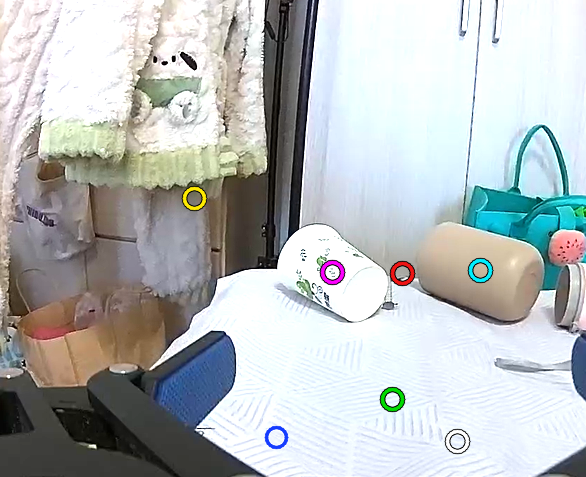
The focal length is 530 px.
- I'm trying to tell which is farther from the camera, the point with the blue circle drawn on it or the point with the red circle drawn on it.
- The point with the red circle drawn on it.
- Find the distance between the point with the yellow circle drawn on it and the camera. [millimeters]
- 1065 mm.
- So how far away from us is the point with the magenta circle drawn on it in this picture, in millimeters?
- 434 mm.
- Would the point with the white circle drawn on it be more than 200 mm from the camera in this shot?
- Yes.
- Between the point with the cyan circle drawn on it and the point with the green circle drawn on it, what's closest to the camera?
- The point with the green circle drawn on it.
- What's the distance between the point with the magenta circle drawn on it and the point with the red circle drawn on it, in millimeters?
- 679 mm.
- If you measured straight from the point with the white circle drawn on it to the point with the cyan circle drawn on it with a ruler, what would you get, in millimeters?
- 213 mm.
